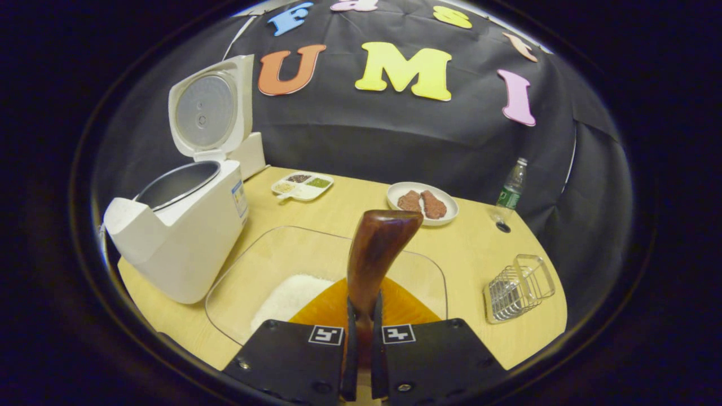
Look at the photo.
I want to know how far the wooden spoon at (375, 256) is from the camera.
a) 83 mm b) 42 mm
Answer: a
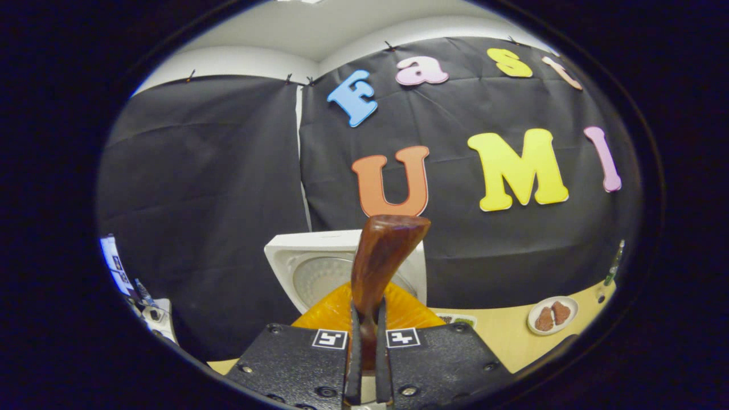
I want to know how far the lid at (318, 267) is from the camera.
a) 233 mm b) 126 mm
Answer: a
